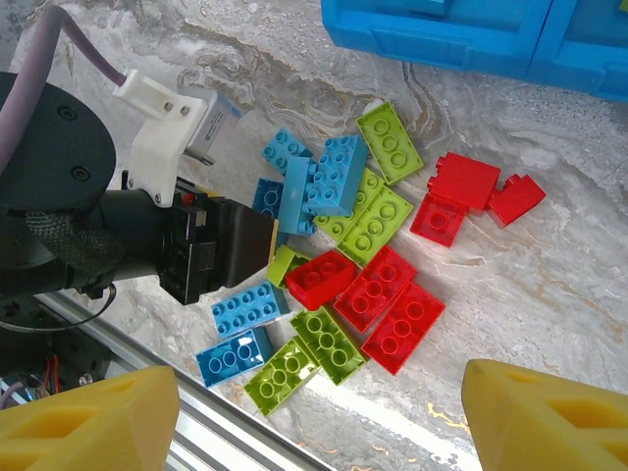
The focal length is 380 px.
In image terms, which way, right or left, should the gripper shift to go from the light blue brick at (245, 352) over to the lime green brick at (395, 154)?
A. right
B. left
Answer: A
If the photo were rotated 180 degrees, which side of the light blue brick at (245, 352) would the small red lego at (387, 274) be on, left or right?
A. left
B. right
Answer: A
Is 'go left' good advice for getting the gripper to the small red lego at (387, 274), judging by the camera view?
A. no
B. yes
Answer: A
